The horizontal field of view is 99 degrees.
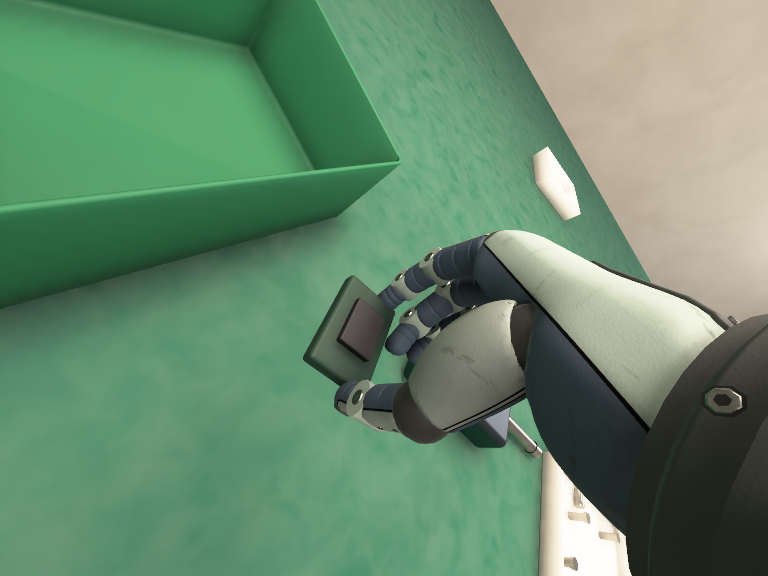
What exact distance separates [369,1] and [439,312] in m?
0.848

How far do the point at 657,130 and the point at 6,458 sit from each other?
313.8 centimetres

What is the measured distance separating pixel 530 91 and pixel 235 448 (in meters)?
2.046

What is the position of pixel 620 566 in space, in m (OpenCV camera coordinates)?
(0.439, 0.517, 0.608)

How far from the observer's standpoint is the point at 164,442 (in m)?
0.230

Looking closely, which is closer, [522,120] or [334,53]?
[334,53]

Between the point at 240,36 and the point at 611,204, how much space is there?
119.00 inches

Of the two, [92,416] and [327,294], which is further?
[327,294]

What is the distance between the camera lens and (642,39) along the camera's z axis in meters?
1.982

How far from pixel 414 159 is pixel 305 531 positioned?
574mm

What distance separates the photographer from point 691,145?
87.15 inches

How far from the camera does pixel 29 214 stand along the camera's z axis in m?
0.135

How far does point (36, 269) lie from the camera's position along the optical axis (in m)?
0.176

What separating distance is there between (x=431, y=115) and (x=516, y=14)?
2090 mm

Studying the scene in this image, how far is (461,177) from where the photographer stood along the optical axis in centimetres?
73.4

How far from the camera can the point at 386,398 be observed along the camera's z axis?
10.4cm

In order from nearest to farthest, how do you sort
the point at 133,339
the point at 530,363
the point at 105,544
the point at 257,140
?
the point at 530,363
the point at 105,544
the point at 133,339
the point at 257,140

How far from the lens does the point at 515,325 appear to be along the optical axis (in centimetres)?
7.7

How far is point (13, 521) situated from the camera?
17.7 cm

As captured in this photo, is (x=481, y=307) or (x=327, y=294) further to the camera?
(x=327, y=294)

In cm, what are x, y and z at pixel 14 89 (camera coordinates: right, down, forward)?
(-26.7, -14.3, 23.6)

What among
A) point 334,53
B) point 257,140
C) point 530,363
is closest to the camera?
point 530,363

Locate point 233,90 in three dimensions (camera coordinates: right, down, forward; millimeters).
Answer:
(-171, -225, 372)
